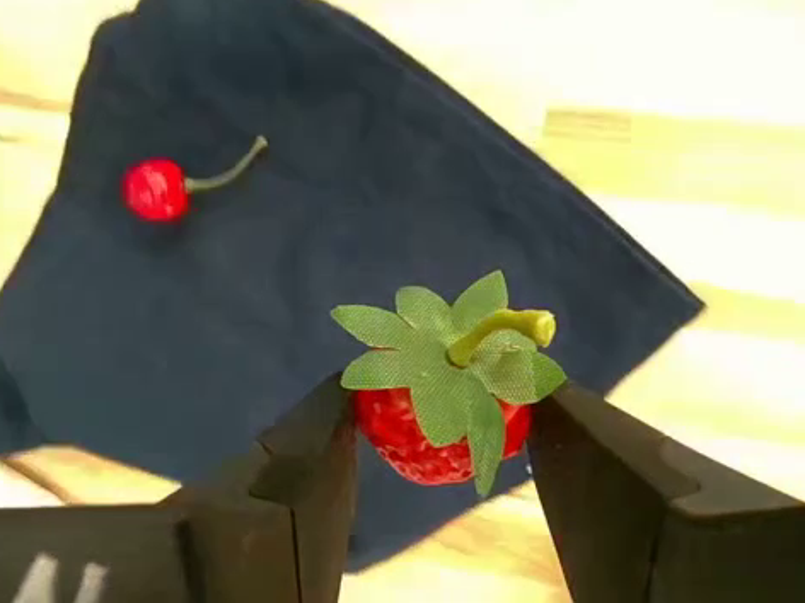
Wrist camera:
In a depth map where nearer surfaces are rendered brighter, which of the strawberry at pixel (451,375) or the red berry at pixel (156,195) would appear darker?
The red berry
If the strawberry at pixel (451,375) were pulled directly toward the red berry at pixel (156,195), would it move to the right or left in the image?
Left
Along the camera's left-right direction, which way would the red berry at pixel (156,195) have to move to get closer to the strawberry at pixel (451,375): left or right?
Right
If a loop walks image rows from top to bottom, which of the strawberry at pixel (451,375) or the red berry at pixel (156,195) does it hit first?
The red berry
To move the navy cloth at pixel (159,336) away from the middle of the image, do I slide it right or left?
Left
